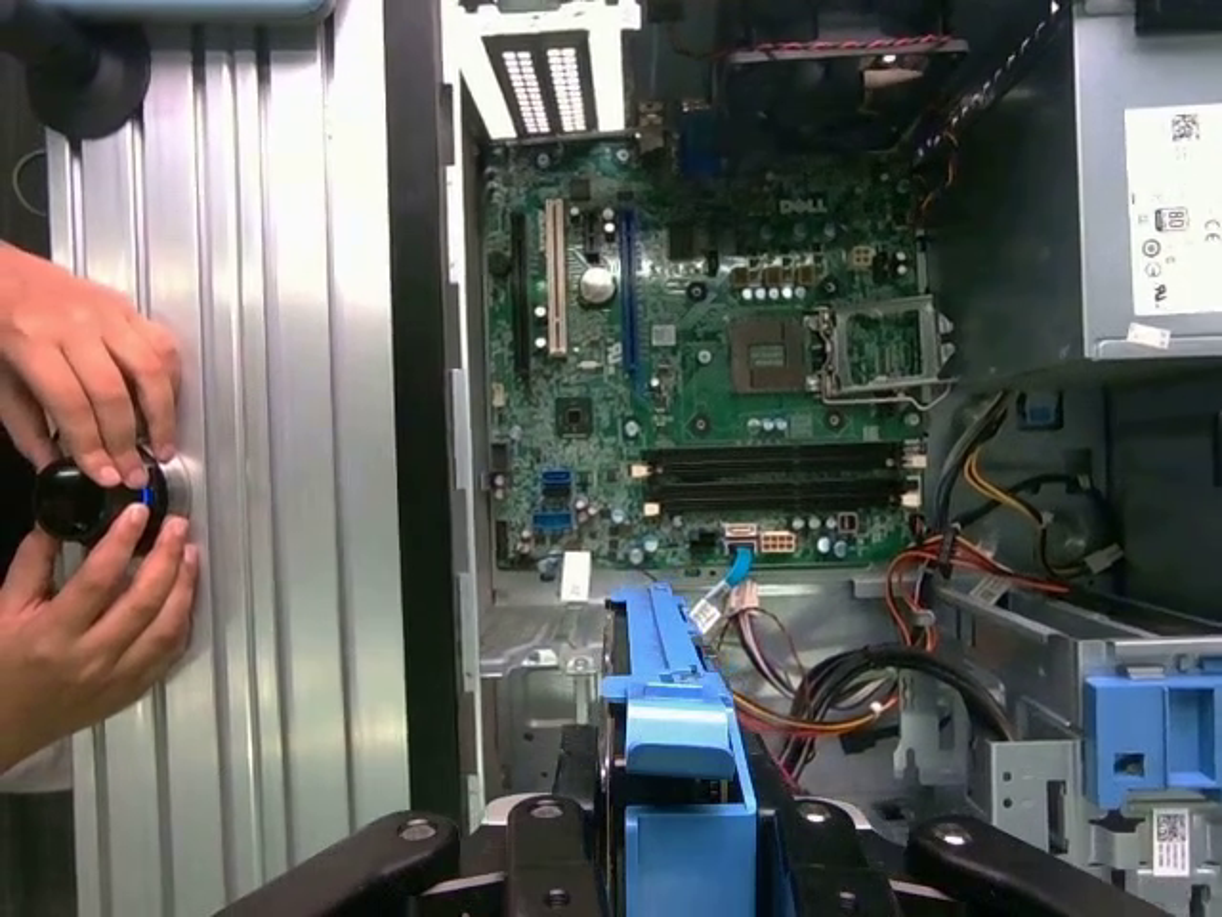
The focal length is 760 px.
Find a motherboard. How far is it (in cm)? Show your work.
Pixel: (715, 348)
Edge pixels: (710, 180), (719, 556)
Apparent size = √((719 − 710)² + (556 − 180)²) = 376 px
Real size ≈ 21.2 cm
Depth = focal length × real size / apparent size = 760 × 21.2 / 376 = 42.9 cm
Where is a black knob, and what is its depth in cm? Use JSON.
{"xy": [79, 511], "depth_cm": 40.6}
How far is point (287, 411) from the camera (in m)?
0.451
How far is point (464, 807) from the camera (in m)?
0.279
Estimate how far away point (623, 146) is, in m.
0.426
